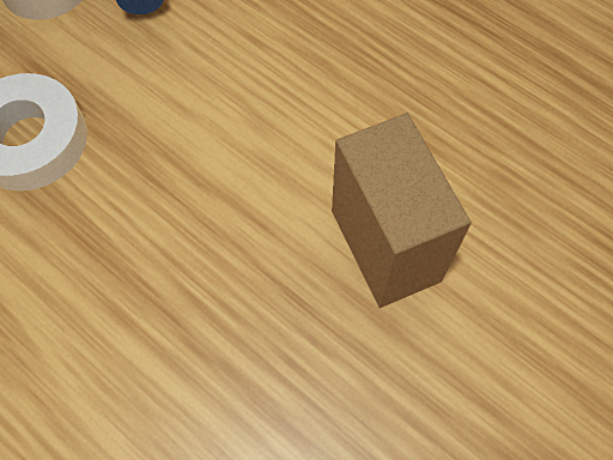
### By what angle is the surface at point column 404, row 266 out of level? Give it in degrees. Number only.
90

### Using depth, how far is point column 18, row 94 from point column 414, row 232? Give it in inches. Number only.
10.2

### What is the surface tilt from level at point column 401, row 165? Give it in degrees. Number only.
0

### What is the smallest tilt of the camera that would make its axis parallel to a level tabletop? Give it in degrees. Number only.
66

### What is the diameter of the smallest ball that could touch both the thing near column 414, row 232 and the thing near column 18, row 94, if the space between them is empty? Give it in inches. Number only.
6.1

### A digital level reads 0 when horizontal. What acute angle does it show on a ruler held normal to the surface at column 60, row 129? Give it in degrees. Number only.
90

